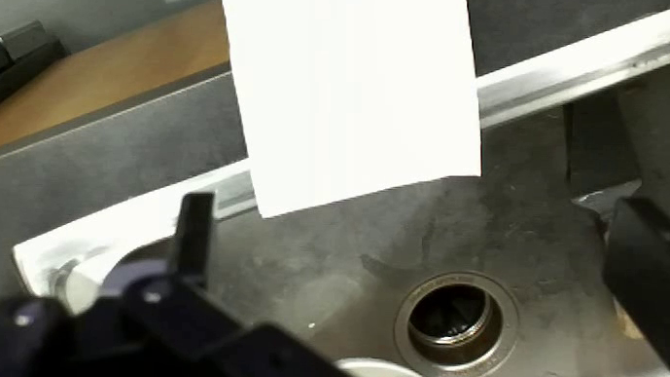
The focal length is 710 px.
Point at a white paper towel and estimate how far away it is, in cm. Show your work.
Position in the image: (346, 17)
Opposite edges: (237, 95), (472, 52)
Span in the image = sqrt((472 - 237)^2 + (95 - 52)^2) = 239 px
True span ≈ 14.2 cm
Distance = focal length * true span / span in the image = 710 * 14.2 / 239 = 42.2 cm
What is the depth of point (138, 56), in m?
0.833
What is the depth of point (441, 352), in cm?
68.1
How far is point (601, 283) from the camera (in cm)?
63.5
